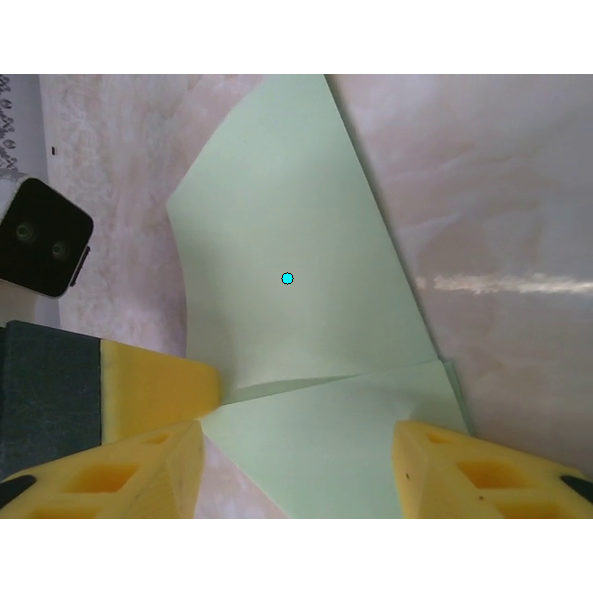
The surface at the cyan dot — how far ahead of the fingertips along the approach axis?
around 5.0 cm
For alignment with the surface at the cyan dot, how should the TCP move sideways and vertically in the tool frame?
0.4 cm to the left, 2.3 cm up
